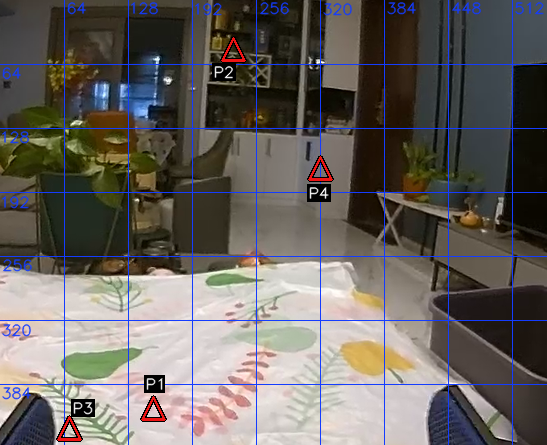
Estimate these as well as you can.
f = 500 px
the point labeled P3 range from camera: 0.33 m
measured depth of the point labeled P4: 4.86 m
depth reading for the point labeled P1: 0.37 m
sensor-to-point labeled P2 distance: 5.05 m
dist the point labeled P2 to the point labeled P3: 5.15 m
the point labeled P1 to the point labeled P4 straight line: 4.58 m
